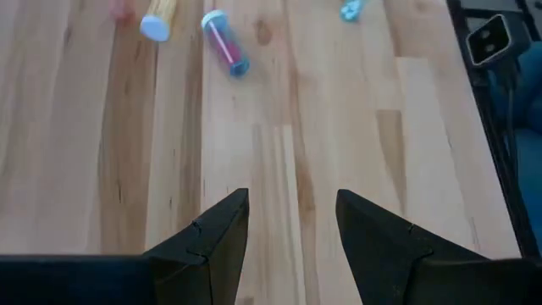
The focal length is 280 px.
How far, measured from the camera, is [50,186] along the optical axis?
8.82 inches

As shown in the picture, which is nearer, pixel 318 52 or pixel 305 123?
pixel 305 123

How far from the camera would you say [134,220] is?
22.8cm

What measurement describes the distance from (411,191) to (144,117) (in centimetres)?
27.0

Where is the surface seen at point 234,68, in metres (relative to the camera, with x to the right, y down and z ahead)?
(-0.038, -0.085, 0.270)

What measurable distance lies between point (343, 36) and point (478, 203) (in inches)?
9.19

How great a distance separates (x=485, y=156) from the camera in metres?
0.304

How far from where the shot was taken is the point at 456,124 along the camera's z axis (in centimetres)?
30.9

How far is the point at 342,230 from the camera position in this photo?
0.322ft

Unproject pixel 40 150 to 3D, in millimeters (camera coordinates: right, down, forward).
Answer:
(-197, -4, 230)

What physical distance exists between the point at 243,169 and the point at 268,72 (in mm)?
107

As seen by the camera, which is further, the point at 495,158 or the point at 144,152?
the point at 495,158

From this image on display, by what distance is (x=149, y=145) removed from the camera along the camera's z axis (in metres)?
0.247

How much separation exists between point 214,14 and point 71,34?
14.0cm

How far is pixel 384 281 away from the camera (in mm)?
72

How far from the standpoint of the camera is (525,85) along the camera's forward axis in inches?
12.53

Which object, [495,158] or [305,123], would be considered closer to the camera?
[305,123]

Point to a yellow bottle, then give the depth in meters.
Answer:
[158,19], 0.255 meters
